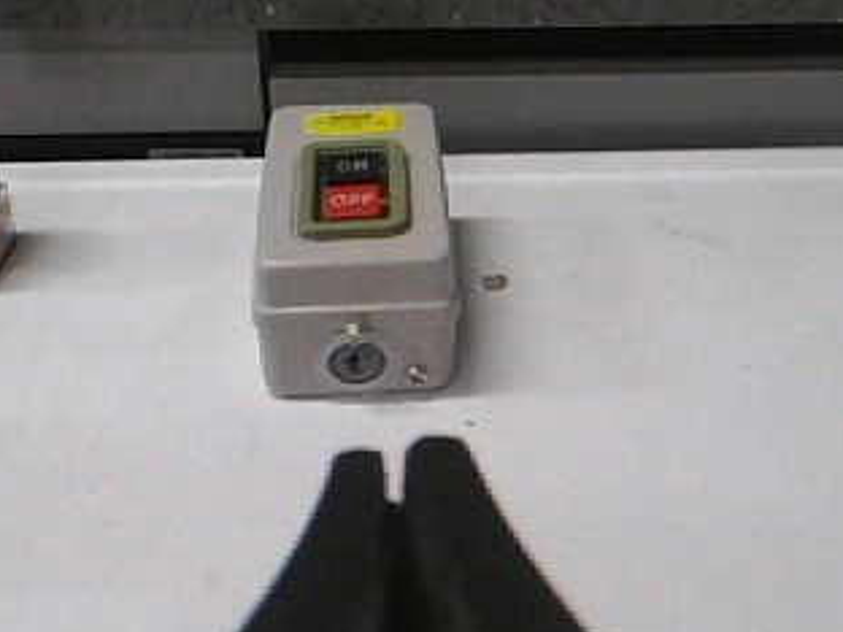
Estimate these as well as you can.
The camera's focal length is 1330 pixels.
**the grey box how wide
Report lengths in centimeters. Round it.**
6 cm

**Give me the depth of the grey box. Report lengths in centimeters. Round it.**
37 cm

